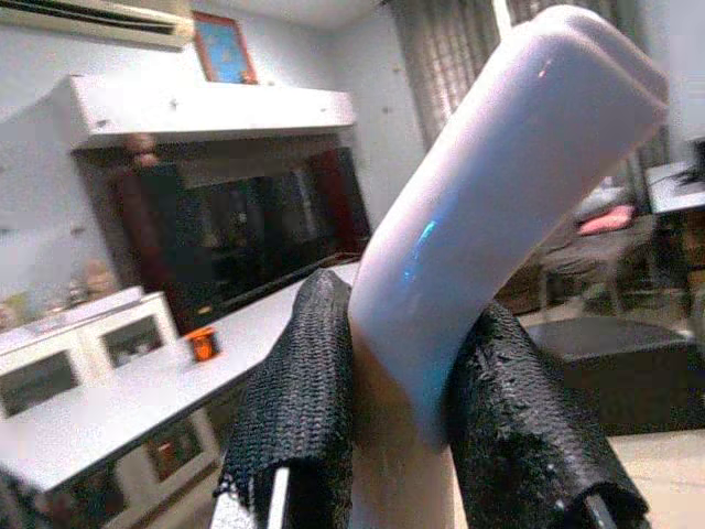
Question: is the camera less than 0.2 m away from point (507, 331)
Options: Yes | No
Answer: Yes

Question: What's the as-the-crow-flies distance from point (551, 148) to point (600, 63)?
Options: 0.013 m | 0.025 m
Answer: 0.013 m

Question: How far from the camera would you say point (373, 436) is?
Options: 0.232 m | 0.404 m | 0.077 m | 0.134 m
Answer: 0.077 m

